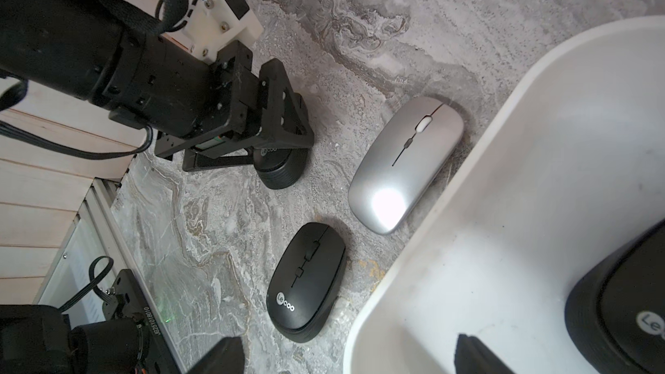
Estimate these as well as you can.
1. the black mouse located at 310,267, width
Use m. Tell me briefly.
Around 0.058 metres across.
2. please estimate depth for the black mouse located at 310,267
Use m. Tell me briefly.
Roughly 0.228 metres from the viewpoint.
